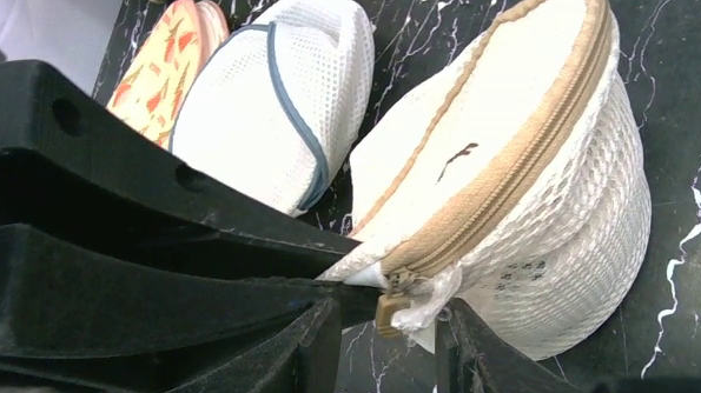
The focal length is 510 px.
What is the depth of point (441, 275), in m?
0.141
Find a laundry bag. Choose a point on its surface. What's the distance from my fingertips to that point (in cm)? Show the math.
Where the fingertips would meet: pixel (385, 307), depth ≈ 14.9 cm
Laundry bag: pixel (502, 213), depth ≈ 13.3 cm
Ahead = object depth - fingertip depth = 13.3 - 14.9 = -1.6 cm
Right of the fingertips ≈ 3.1 cm
Down from the fingertips ≈ -2.6 cm
Straight-line distance = √(ahead² + right² + down²) = √((-1.6)² + 3.1² + (-2.6)²) = 4.4 cm
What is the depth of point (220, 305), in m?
0.126
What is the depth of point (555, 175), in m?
0.132
